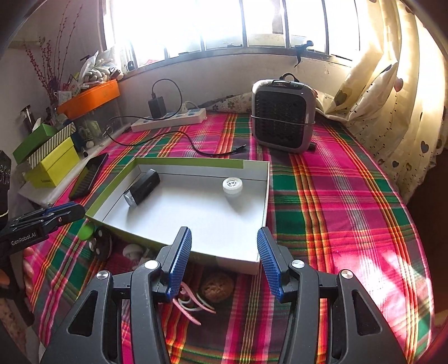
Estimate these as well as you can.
Question: To bring the camera into contact with one of the black bike light seen at x=143, y=188 or the brown walnut-like ball seen at x=217, y=287, which needs less travel?
Answer: The brown walnut-like ball.

Question: If a divider were set up midway between the black bike light seen at x=143, y=188 and the small white round cap seen at x=232, y=186, which compartment would the black bike light seen at x=143, y=188 end up in, from the camera's view: left or right?
Answer: Left.

Question: Which would a tape measure from the camera show a bigger reading for, the grey heater seen at x=283, y=118 or the brown walnut-like ball seen at x=217, y=287?
Answer: The grey heater.

Question: Would a hand coming straight in from the right edge of the frame pass the black bike light seen at x=143, y=188's horizontal position before reaching the brown walnut-like ball seen at x=217, y=287's?
Answer: No.

